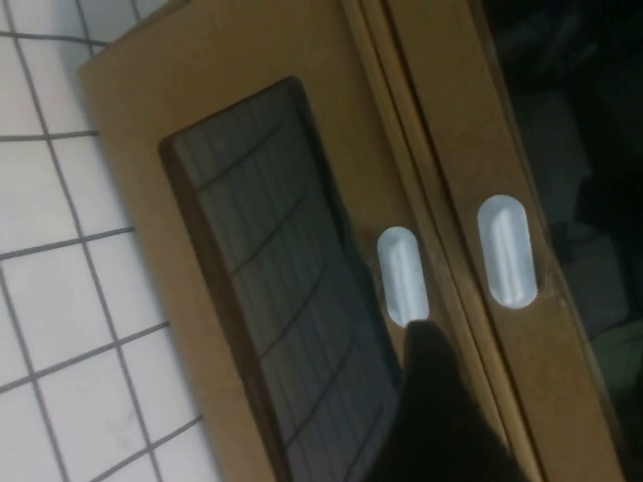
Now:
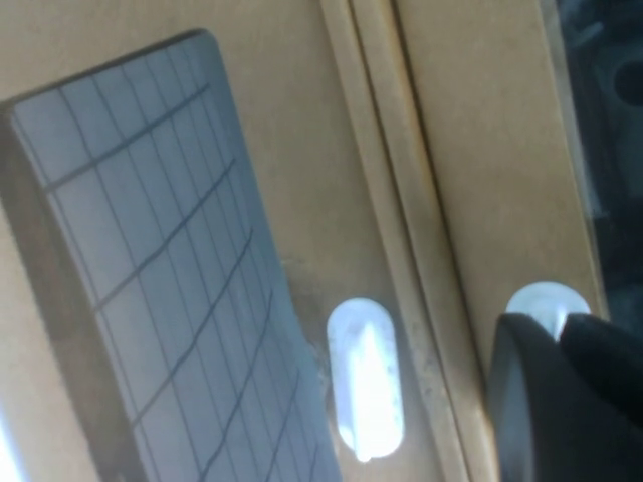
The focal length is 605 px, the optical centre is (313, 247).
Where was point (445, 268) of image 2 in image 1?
[442, 200]
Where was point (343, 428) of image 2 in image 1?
[391, 311]
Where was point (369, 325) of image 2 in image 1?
[402, 242]
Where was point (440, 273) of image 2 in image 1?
[439, 204]
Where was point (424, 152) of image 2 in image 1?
[422, 134]
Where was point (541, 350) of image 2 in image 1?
on the gripper
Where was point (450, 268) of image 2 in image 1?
[445, 200]
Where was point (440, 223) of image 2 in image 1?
[436, 174]
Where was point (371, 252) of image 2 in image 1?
[398, 197]
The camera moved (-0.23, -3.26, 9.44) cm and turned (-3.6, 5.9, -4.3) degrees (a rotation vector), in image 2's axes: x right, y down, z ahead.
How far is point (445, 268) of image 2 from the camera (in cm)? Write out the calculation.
In image 1: (442, 200)
Lens distortion: small
Corrected for the turn = (442, 200) rotated by (3.6, -5.9, 4.3) degrees = (383, 170)
Shift in y = 170 − 268 = -98 px
Pixels from centre = 170 − 247 = -77 px
Depth = (focal length × move down − pixels from centre × move ahead) / shift = (605 × (-3.26) − (-77) × 9.44) / (-98) = (-1972.3 − (-726.88)) / (-98) = -1245.42 / (-98) = 12.7 cm
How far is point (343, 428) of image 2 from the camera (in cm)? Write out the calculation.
In image 1: (391, 311)
Lens distortion: small
Corrected for the turn = (391, 311) rotated by (3.6, -5.9, 4.3) degrees = (325, 276)
Shift in y = 276 − 428 = -152 px
Pixels from centre = 276 − 247 = 29 px
Depth = (focal length × move down − pixels from centre × move ahead) / shift = (605 × (-3.26) − 29 × 9.44) / (-152) = (-1972.3 − 273.76) / (-152) = -2246.06 / (-152) = 14.8 cm
